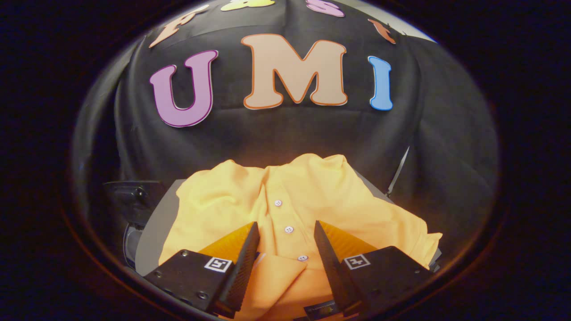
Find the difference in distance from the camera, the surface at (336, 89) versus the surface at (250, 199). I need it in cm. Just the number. 23.6
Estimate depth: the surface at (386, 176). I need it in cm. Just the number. 75.5
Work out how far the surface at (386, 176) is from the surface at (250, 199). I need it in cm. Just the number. 86.8
